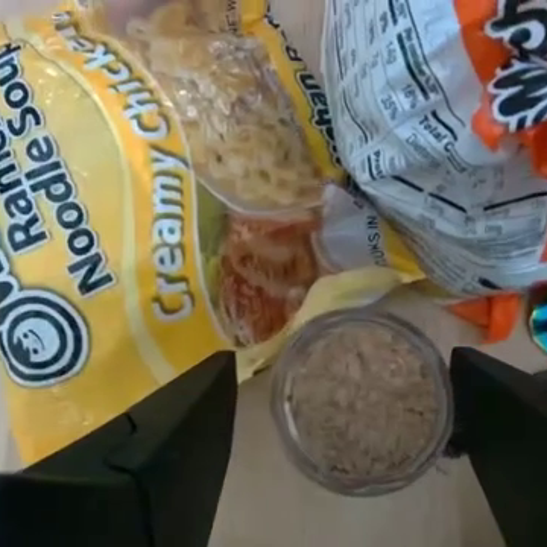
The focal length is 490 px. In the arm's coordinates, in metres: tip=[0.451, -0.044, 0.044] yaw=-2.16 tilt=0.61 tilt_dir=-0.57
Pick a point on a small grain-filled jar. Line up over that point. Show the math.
Small grain-filled jar: at (362, 398)
Spot straight below the gripper: (339, 364)
Gap right in the picture ≈ 0.004 m
Gap up in the picture ≈ -0.007 m
Picture right, in the arm's axes = (cos(yaw), sin(yaw)) = (cos(-2.16), sin(-2.16)) = (-0.556, -0.831)
Picture up, in the arm's axes = (-sin(yaw), cos(yaw)) = (0.831, -0.556)
Move = gap right × picture right + gap up × picture up = 0.004 × (-0.556, -0.831) + (-0.007) × (0.831, -0.556) = (-0.008, 0.001) m
New position = tip + move = (0.451, -0.044) + (-0.008, 0.001) = (0.443, -0.043) m
Distance to move = √((-0.008)² + 0.001²) = 0.008 m
Already lined up (within 0.02 m)? 0.008 < 0.02, so yes
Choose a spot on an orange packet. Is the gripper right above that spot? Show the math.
Orange packet: at (518, 139)
Spot straight below the gripper: (339, 364)
Gap right in the picture ≈ 0.030 m
Gap up in the picture ≈ 0.036 m
Picture right, in the arm's axes = (cos(yaw), sin(yaw)) = (cos(-2.16), sin(-2.16)) = (-0.556, -0.831)
Picture up, in the arm's axes = (-sin(yaw), cos(yaw)) = (0.831, -0.556)
Move = gap right × picture right + gap up × picture up = 0.030 × (-0.556, -0.831) + 0.036 × (0.831, -0.556) = (0.013, -0.045) m
New position = tip + move = (0.451, -0.044) + (0.013, -0.045) = (0.464, -0.089) m
Distance to move = √(0.013² + (-0.045)²) = 0.047 m
Lined up (within 0.02 m)? 0.047 ≥ 0.02, so no
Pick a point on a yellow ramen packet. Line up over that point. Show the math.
Yellow ramen packet: at (94, 228)
Spot straight below the gripper: (339, 364)
Gap right in the picture ≈ -0.057 m
Gap up in the picture ≈ 0.032 m
Picture right, in the arm's axes = (cos(yaw), sin(yaw)) = (cos(-2.16), sin(-2.16)) = (-0.556, -0.831)
Picture up, in the arm's axes = (-sin(yaw), cos(yaw)) = (0.831, -0.556)
Move = gap right × picture right + gap up × picture up = -0.057 × (-0.556, -0.831) + 0.032 × (0.831, -0.556) = (0.058, 0.030) m
New position = tip + move = (0.451, -0.044) + (0.058, 0.030) = (0.509, -0.014) m
Distance to move = √(0.058² + 0.030²) = 0.065 m
Already lined up (within 0.02 m)? 0.065 ≥ 0.02, so no
